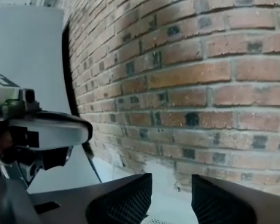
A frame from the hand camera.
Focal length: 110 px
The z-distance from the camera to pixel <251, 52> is 140 mm.
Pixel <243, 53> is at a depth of 153 mm.
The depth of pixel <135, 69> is 366 mm.
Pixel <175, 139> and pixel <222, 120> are 157 mm apart.
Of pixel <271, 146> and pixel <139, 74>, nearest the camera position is pixel <271, 146>.
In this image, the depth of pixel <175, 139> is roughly 326 mm.
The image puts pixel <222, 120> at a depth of 217 mm.
